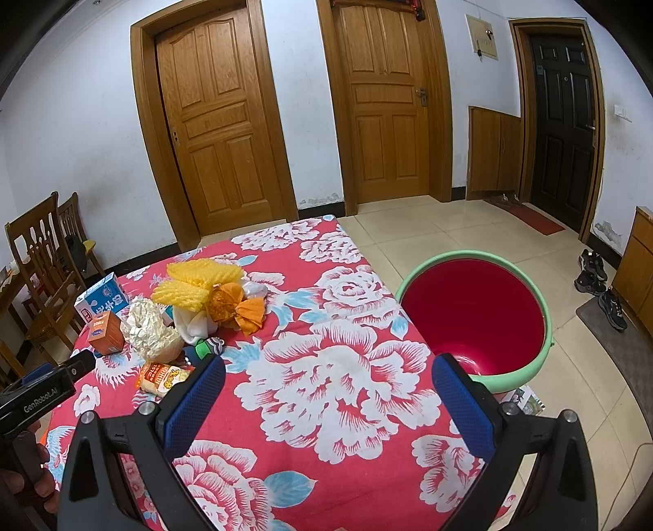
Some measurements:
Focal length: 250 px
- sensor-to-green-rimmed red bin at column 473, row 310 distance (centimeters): 41.5
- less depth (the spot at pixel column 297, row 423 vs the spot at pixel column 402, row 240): spot at pixel column 297, row 423
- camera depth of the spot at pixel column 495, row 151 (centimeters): 166.9
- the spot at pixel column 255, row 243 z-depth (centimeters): 46.7
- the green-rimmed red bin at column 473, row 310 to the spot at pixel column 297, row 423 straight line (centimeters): 38.5
